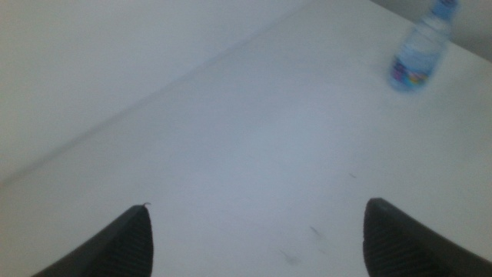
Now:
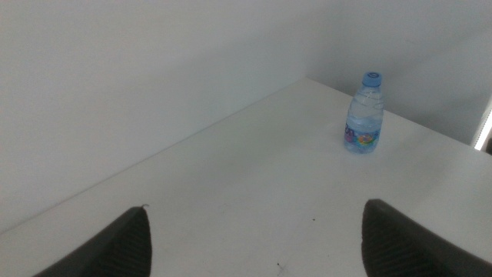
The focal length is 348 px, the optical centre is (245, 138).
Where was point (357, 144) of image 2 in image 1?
[406, 82]
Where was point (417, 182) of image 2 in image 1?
[471, 130]
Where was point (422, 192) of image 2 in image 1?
[476, 143]
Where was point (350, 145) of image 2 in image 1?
[396, 81]
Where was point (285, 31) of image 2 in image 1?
out of view
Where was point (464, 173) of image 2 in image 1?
out of view
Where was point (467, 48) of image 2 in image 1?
out of view
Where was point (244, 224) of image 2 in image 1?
[274, 178]
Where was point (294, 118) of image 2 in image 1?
[325, 41]
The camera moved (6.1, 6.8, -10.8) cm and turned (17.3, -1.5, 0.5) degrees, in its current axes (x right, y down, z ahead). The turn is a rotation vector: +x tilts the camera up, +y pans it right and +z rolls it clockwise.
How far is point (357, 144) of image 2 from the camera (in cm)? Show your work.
Match in image 1: (406, 82)
Lens distortion: small
Corrected for the turn = (406, 82) rotated by (-17.3, 1.5, -0.5) degrees = (417, 186)
Disparity in x = 417 - 357 = 60 px
Pixels from centre = 417 - 245 = 172 px
Depth = (focal length * move right - pixels from centre * move ahead) / disparity = (348 * 6.1 - 172 * (-10.8)) / 60 = (2122.8 - (-1857.6)) / 60 = 3980.4 / 60 = 66.3 cm
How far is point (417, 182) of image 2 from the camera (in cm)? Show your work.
Match in image 1: (471, 130)
Lens distortion: small
Corrected for the turn = (471, 130) rotated by (-17.3, 1.5, -0.5) degrees = (494, 236)
Disparity in x = 494 - 417 = 77 px
Pixels from centre = 494 - 245 = 249 px
Depth = (focal length * move right - pixels from centre * move ahead) / disparity = (348 * 6.1 - 249 * (-10.8)) / 77 = (2122.8 - (-2689.2)) / 77 = 4812 / 77 = 62.5 cm
